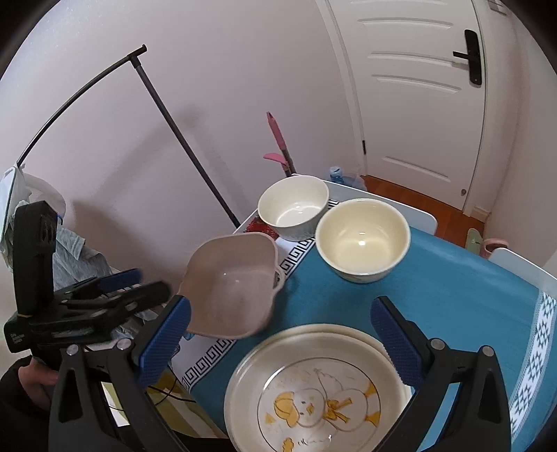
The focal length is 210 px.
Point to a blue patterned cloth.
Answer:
(453, 296)

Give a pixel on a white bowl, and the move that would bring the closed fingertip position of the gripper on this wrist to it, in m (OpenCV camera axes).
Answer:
(292, 205), offset (0.020, -0.082, 0.190)

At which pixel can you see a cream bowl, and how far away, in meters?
(362, 240), 0.249 meters

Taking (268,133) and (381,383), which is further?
(268,133)

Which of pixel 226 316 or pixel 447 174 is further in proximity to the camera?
pixel 447 174

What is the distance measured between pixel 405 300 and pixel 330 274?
0.095 metres

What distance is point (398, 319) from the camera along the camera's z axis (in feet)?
0.251

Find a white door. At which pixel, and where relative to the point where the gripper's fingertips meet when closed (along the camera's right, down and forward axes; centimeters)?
[418,87], offset (57.0, -64.5, 44.4)

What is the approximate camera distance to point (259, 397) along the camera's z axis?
6.68 inches

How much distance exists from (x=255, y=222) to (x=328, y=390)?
246mm

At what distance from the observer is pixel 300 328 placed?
18.7 cm

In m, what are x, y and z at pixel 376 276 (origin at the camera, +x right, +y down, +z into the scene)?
(0.097, 0.041, 0.194)

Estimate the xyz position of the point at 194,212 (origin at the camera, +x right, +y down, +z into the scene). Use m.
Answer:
(-0.269, -0.076, 0.642)

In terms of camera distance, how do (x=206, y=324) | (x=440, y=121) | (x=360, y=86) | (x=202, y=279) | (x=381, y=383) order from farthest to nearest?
(x=360, y=86)
(x=440, y=121)
(x=202, y=279)
(x=206, y=324)
(x=381, y=383)

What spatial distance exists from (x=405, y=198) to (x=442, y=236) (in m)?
0.317

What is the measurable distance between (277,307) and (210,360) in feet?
0.372

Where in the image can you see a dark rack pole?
(181, 139)

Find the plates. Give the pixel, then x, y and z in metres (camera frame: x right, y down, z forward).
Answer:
[313,393], at (0.033, 0.147, 0.159)

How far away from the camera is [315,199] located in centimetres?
30.5

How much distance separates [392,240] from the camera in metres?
0.215

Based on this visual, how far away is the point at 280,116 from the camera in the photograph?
26.79 inches

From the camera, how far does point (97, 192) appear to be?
1.322 ft

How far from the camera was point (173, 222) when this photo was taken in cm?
60.5
